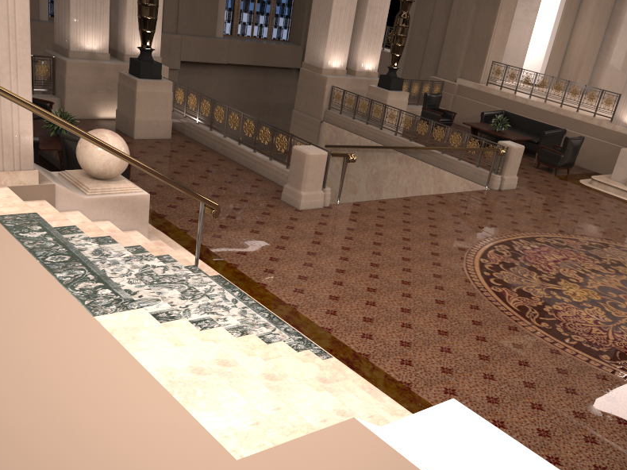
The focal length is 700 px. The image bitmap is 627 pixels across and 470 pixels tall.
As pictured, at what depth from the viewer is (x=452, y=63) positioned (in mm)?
19504

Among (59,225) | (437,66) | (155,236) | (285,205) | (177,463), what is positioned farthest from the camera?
(437,66)

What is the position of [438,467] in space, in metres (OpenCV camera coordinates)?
(0.67, 1.25, 3.63)

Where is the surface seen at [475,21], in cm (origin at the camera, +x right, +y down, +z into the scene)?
(422, -549, 1903)

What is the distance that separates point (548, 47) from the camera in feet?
71.1

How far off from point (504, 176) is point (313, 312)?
733 centimetres

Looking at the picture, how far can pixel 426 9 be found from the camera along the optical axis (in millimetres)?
20234

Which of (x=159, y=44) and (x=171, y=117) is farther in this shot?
(x=159, y=44)

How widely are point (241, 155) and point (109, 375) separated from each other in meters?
8.38

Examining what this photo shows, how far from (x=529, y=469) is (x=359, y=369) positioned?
251cm

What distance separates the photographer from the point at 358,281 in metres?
7.99

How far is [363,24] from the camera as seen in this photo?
16783 millimetres

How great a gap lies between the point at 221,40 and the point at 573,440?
18578 mm

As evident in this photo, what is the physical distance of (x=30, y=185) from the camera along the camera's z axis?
6.33m

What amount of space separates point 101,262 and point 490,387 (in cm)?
350

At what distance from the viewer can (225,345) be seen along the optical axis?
474cm

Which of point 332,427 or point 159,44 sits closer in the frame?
point 332,427

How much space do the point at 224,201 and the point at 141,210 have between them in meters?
2.84

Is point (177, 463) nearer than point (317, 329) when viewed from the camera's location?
Yes

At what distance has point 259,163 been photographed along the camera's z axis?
1148cm

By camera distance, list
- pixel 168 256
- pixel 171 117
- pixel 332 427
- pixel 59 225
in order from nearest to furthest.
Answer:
1. pixel 332 427
2. pixel 59 225
3. pixel 168 256
4. pixel 171 117

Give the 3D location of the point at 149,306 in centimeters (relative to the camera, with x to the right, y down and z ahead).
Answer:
(-113, 50, 483)

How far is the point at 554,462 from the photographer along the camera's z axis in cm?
521
